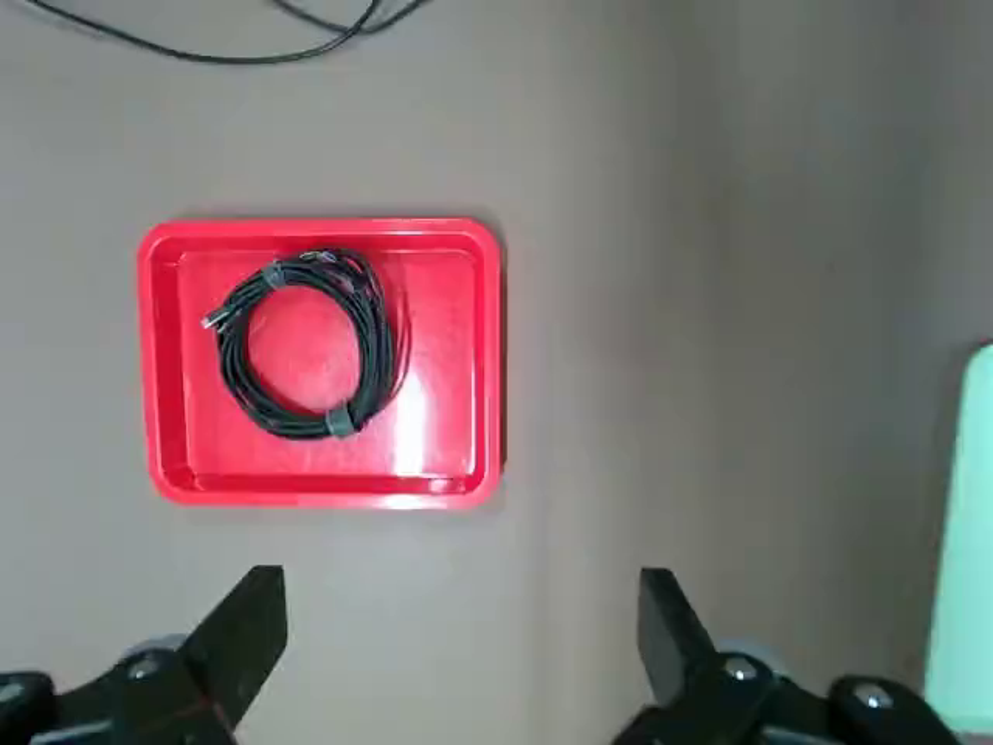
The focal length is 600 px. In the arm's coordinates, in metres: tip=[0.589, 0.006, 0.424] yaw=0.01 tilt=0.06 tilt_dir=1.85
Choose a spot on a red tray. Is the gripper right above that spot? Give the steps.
Red tray: pixel (425, 450)
Where the gripper would land: (505, 404)
Gap right in the image ≈ -0.077 m
Gap up in the image ≈ -0.046 m
Image right, in the arm's axes = (cos(yaw), sin(yaw)) = (cos(0.01), sin(0.01)) = (1.000, 0.010)
Image up, in the arm's axes = (-sin(yaw), cos(yaw)) = (-0.010, 1.000)
Move = gap right × image right + gap up × image up = -0.077 × (1.000, 0.010) + (-0.046) × (-0.010, 1.000) = (-0.077, -0.047) m
Target = tip + move = (0.589, 0.006) + (-0.077, -0.047) = (0.512, -0.041) m
Distance to move = √((-0.077)² + (-0.047)²) = 0.090 m
Lined up (within 0.02 m)? 0.090 ≥ 0.02, so no
